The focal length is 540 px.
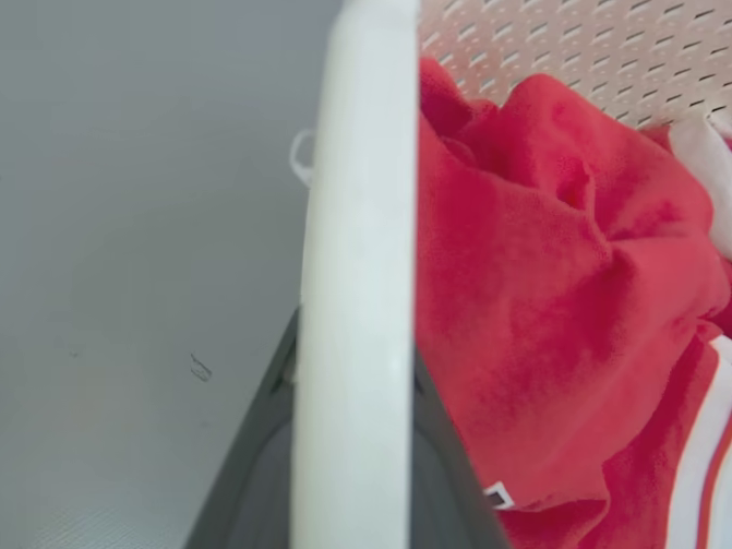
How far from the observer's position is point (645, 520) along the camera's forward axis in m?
0.164

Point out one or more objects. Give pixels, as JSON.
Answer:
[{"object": "side handle", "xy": [352, 238]}]

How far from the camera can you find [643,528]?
16.4cm

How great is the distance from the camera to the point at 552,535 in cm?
16.0

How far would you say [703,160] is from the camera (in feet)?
0.660

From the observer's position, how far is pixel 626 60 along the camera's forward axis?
203 millimetres
